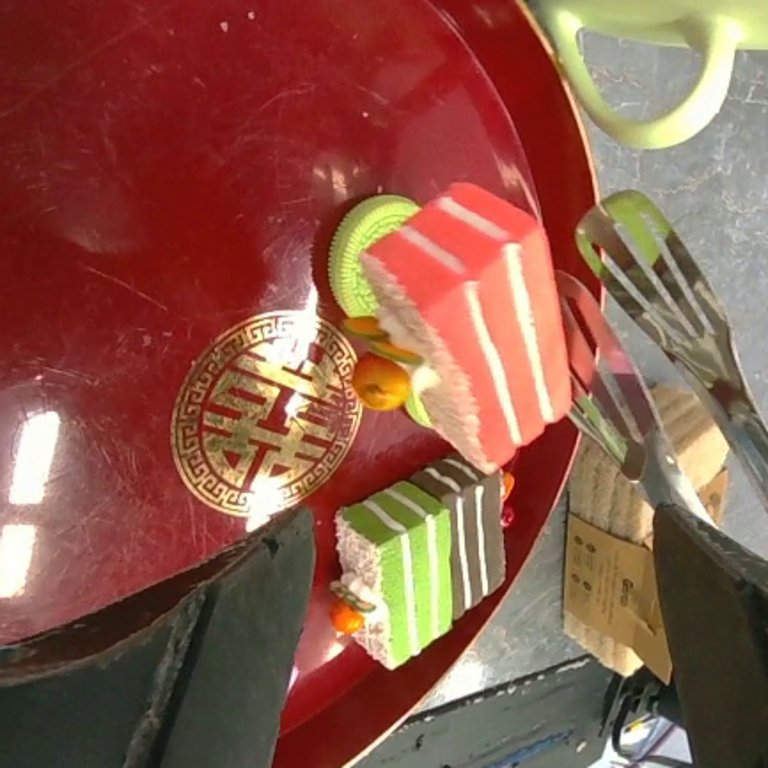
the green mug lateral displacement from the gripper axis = 6.8 cm to the right.
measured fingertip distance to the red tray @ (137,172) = 12.2 cm.
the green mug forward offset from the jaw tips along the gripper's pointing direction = 13.4 cm.
